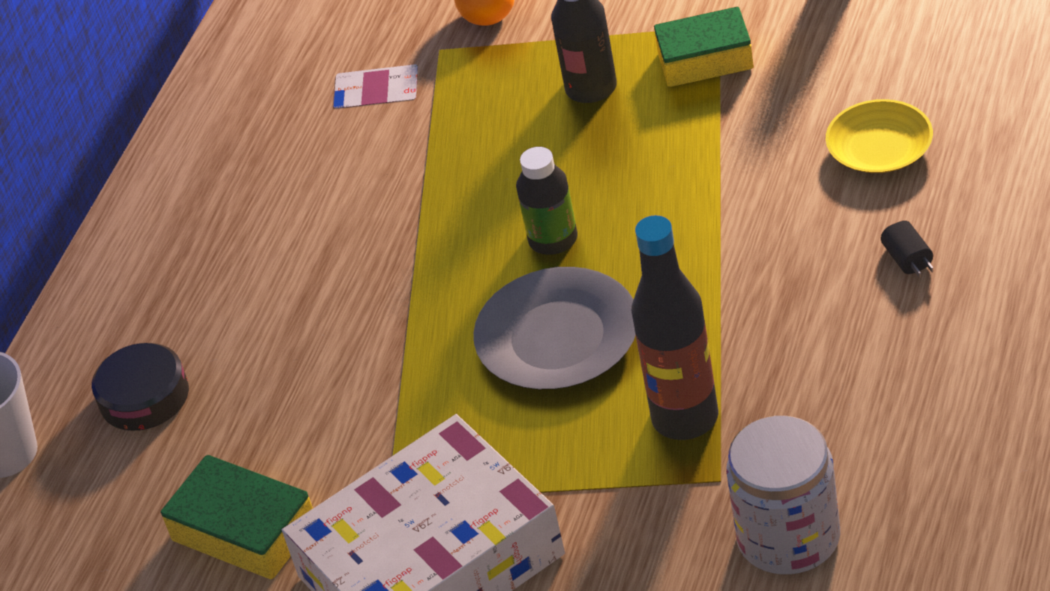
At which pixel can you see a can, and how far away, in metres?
(140,386), 2.325 metres

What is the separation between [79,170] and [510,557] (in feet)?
2.983

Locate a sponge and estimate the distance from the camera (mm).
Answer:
[235,515], 2192 mm

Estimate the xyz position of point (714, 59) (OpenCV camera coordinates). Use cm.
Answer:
(18.8, -23.4, 253.0)

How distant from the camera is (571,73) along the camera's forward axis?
99.58 inches

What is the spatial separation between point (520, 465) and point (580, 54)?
477 millimetres

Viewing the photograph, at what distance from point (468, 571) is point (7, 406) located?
465 mm

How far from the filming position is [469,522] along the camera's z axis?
211.0cm

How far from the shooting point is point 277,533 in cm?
217.2

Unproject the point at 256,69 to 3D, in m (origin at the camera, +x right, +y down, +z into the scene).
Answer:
(-0.281, -0.237, 2.673)

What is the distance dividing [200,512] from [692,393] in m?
0.437

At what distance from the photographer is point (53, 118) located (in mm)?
2732

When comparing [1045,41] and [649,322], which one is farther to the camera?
[1045,41]

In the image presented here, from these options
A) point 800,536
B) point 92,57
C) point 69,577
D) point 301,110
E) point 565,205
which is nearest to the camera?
point 800,536

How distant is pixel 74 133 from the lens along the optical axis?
9.117ft

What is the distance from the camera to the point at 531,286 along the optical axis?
236.6 centimetres

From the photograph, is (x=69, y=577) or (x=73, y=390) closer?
(x=69, y=577)

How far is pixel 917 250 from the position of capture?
2304 millimetres

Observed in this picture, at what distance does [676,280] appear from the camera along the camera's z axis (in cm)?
211.0
